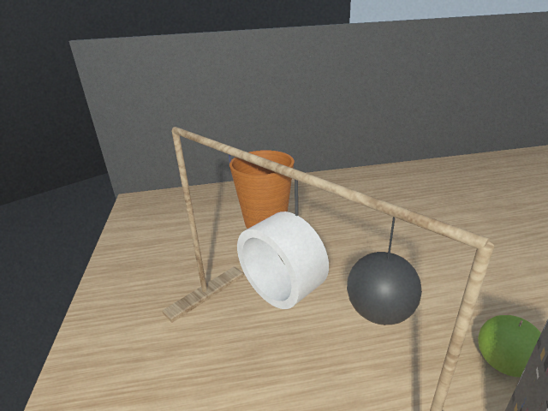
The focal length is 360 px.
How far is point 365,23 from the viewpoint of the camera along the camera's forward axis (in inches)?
36.97

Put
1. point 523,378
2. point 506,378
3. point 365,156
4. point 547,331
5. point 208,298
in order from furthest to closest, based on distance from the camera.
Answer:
point 365,156 > point 208,298 > point 506,378 > point 523,378 > point 547,331

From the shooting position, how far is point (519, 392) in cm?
36.4

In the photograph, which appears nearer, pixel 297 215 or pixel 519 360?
pixel 297 215

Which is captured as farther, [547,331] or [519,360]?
[519,360]

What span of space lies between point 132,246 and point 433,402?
677 millimetres

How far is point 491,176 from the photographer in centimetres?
104.0

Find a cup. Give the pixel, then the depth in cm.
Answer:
(261, 188), 41.6 cm

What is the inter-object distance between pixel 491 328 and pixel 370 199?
0.340 meters

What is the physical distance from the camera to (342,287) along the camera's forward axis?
67.3 centimetres

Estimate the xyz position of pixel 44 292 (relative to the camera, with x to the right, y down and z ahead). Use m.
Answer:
(-1.324, 0.502, 2.086)

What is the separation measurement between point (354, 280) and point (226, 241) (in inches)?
20.59

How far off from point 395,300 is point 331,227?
21.53 inches

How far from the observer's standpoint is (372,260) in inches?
12.73

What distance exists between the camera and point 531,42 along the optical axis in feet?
3.416

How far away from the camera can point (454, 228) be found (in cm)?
26.4

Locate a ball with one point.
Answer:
[384,288]

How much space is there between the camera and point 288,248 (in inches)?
13.95

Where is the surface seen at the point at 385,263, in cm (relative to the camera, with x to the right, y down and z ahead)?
(9.8, 5.1, 31.7)
